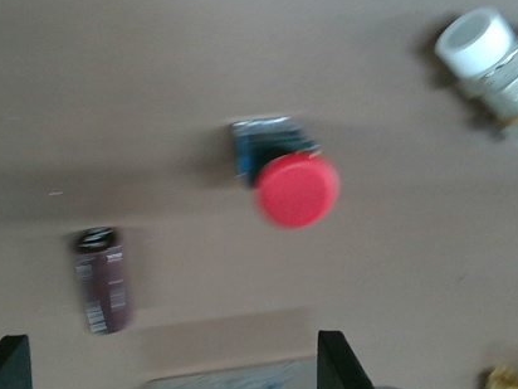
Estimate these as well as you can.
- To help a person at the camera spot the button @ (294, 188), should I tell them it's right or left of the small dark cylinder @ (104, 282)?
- Right.
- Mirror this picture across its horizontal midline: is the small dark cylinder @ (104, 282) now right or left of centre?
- Left.
